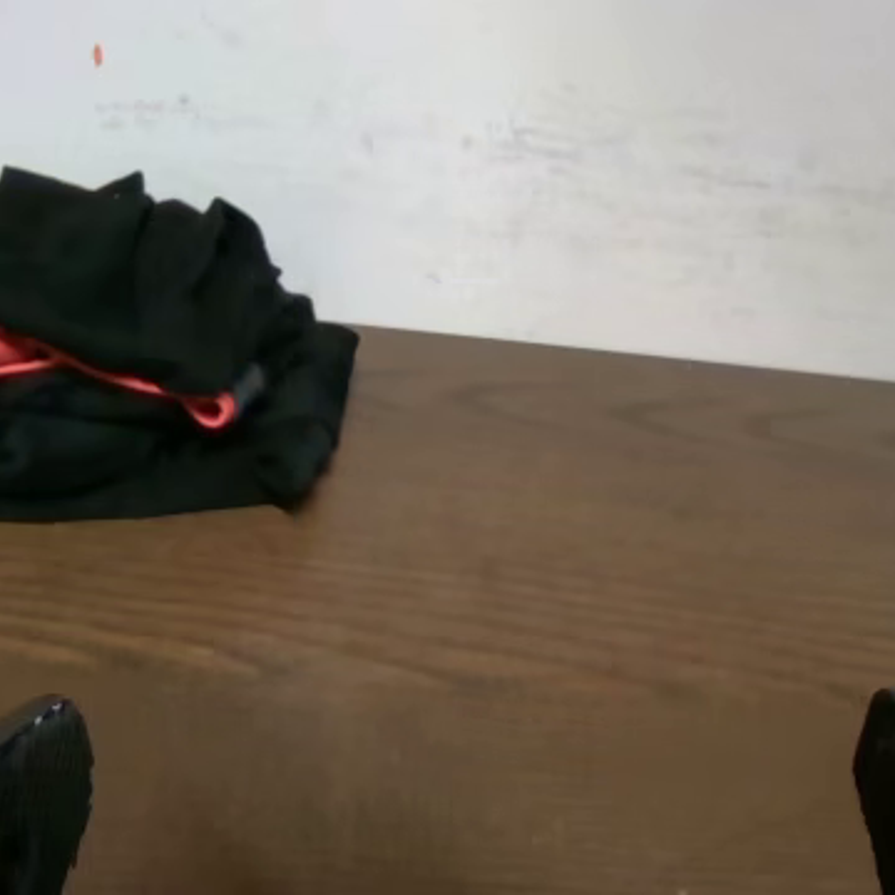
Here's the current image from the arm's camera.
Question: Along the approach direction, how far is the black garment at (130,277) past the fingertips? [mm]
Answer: 310

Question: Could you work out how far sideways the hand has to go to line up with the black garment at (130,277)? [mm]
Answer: left by 157

